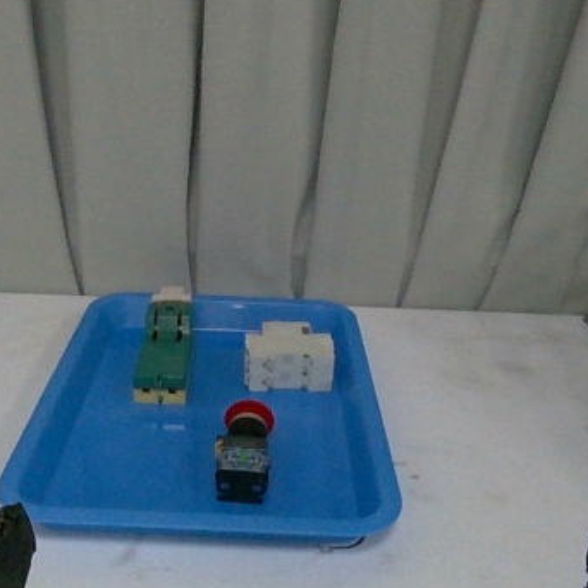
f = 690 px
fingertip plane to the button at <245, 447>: 0.308 m
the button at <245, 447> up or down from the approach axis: down
